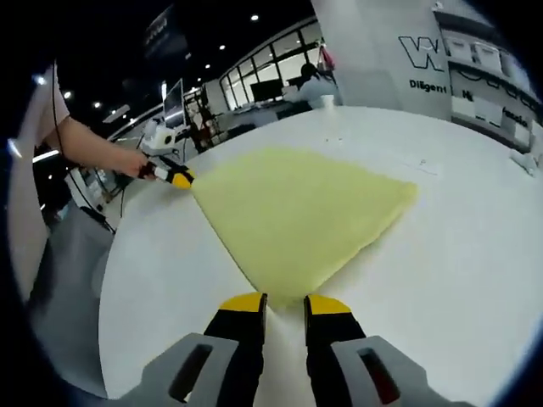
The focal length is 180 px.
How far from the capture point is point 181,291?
155mm

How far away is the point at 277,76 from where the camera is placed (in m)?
3.603

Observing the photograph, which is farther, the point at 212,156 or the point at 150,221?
the point at 212,156

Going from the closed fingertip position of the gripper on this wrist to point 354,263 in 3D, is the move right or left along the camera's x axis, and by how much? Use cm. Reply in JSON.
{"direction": "right", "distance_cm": 5.1}

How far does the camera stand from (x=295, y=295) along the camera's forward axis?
4.89 inches

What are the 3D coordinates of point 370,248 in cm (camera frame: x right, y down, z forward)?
(8.0, 3.2, 14.7)

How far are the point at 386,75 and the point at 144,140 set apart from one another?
137.0 cm

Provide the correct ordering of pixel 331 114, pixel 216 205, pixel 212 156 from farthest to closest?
pixel 331 114
pixel 212 156
pixel 216 205

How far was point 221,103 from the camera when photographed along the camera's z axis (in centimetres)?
518.1

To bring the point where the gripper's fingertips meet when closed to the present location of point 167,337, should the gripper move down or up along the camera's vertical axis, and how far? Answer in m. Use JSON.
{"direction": "down", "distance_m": 0.062}

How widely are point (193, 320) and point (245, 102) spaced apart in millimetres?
6273

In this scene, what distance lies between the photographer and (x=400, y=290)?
4.23 inches

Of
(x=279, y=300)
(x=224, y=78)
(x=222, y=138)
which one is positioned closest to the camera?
(x=279, y=300)

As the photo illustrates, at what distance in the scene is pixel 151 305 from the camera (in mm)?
142

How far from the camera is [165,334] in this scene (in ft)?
0.374

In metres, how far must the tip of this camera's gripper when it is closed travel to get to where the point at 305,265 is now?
0.020

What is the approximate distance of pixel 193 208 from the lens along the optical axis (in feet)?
0.962

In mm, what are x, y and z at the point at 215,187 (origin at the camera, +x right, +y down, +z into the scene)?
(-126, -47, 326)

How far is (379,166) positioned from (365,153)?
0.063m

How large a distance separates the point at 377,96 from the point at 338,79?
0.938 feet

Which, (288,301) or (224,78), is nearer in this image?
(288,301)

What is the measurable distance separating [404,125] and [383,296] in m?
0.547

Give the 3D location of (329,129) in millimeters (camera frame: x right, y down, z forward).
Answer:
(142, -247, 480)

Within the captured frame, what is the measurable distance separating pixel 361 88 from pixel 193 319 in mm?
1296

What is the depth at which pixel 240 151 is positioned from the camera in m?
0.499

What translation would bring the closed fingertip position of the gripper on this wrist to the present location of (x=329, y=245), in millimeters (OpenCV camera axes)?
(31, -26, 25)

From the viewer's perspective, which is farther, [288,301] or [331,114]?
[331,114]
